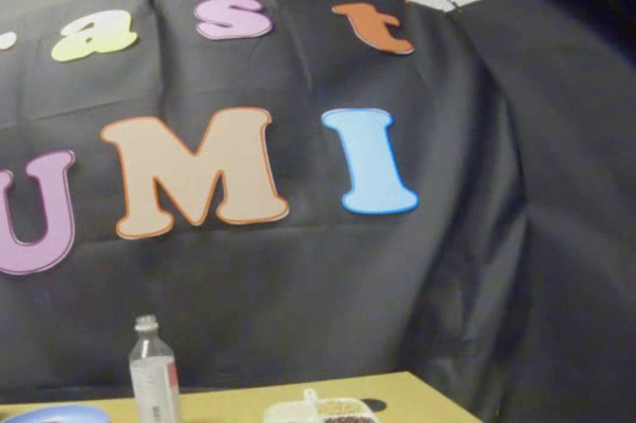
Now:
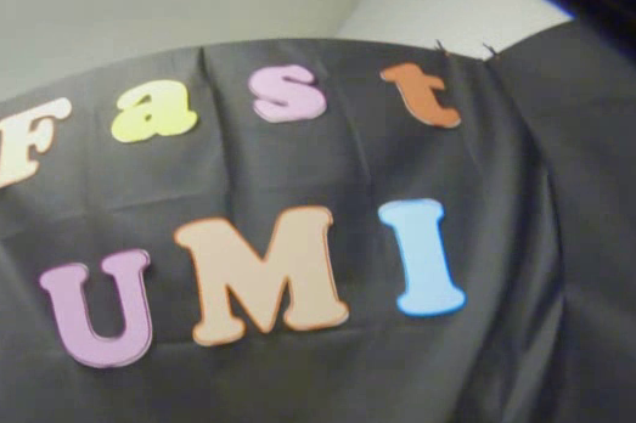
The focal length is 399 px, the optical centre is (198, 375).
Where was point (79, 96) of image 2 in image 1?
[26, 30]
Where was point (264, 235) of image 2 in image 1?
[197, 132]
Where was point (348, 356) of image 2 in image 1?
[289, 256]
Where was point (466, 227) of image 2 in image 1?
[417, 136]
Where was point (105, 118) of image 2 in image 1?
[47, 44]
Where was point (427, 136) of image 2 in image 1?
[377, 59]
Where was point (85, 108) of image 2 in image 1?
[29, 38]
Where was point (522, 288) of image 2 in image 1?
[481, 200]
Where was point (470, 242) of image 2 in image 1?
[421, 149]
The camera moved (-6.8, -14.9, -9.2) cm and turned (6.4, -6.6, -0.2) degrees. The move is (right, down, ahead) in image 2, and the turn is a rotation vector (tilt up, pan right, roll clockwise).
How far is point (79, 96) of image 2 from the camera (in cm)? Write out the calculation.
Same point in image 1: (26, 30)
Lens distortion: too large to triangulate
Estimated depth ~ 88.9 cm
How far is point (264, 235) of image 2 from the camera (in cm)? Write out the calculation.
Same point in image 1: (197, 132)
Lens distortion: too large to triangulate
Estimated depth ~ 87.0 cm
